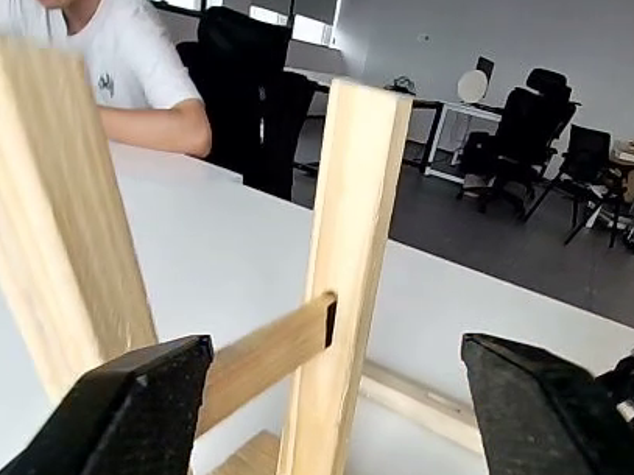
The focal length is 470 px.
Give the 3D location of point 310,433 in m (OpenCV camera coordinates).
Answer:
(-0.003, 0.105, 0.239)

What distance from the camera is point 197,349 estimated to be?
91mm

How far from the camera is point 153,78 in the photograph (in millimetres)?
1022

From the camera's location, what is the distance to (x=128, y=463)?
6.0cm

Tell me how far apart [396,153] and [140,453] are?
0.17 meters

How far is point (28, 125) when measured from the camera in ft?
0.30

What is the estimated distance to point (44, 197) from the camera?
9.4 centimetres

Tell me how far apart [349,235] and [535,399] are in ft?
0.51

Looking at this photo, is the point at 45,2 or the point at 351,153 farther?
the point at 45,2

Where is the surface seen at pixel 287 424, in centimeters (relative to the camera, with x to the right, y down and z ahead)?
(-1.6, 10.2, 24.4)

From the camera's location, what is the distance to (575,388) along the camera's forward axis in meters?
0.07

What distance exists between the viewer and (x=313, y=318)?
0.704 feet

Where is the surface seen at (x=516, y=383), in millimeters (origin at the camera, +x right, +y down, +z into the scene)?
(32, 23, 72)

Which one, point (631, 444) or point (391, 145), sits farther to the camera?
point (391, 145)

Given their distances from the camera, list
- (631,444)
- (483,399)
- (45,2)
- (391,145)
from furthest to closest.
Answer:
(45,2), (391,145), (483,399), (631,444)

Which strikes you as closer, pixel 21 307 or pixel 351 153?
pixel 21 307

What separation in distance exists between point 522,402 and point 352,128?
15.1 centimetres

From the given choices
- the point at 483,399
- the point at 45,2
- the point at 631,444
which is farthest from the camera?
the point at 45,2

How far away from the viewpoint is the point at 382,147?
20.0 cm

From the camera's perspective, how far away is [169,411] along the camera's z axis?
75mm

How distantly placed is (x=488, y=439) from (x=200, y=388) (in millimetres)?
56

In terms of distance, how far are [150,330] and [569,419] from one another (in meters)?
0.10

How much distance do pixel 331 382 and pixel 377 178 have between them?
0.10m
